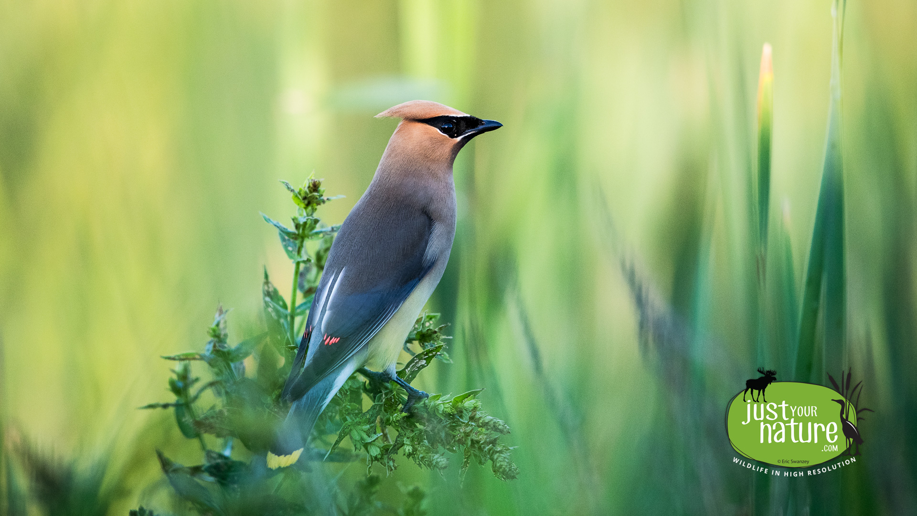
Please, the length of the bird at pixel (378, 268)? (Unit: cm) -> 14.7 cm
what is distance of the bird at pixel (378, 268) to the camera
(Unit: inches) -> 11.9 in
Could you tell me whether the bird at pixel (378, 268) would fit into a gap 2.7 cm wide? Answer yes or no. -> no
